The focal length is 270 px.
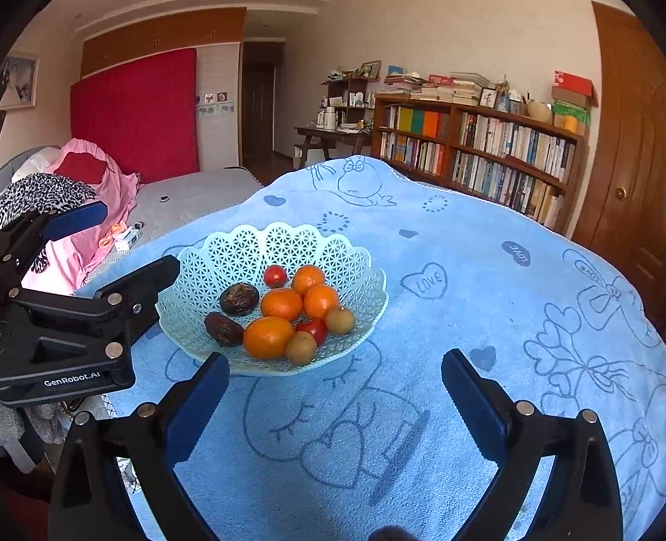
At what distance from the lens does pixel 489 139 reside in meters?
1.208

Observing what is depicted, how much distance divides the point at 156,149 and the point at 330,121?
2081mm

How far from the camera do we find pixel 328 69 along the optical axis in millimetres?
2809

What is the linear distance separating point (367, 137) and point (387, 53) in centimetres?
97.4

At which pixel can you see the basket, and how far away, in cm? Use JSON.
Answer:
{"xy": [234, 252], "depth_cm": 30.9}

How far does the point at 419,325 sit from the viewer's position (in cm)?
26.6

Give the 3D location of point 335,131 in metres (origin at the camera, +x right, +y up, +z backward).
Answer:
(0.024, 1.309, -2.258)

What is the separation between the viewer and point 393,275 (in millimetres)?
335

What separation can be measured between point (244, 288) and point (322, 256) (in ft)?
0.337

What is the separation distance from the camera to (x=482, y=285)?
0.323 metres

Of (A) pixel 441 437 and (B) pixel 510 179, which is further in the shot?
(B) pixel 510 179

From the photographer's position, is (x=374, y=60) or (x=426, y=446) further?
(x=374, y=60)

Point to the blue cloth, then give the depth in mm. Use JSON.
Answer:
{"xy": [489, 295], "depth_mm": 307}

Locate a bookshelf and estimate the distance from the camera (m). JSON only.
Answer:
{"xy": [489, 157], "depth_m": 1.228}

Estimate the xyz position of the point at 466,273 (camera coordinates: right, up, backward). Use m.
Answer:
(0.190, -0.004, -0.344)

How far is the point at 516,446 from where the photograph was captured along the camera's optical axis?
4.7 cm

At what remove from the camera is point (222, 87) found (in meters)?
2.789

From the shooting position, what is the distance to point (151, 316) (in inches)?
9.20

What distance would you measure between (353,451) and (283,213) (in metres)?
0.341

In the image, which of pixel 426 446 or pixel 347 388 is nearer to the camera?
pixel 426 446
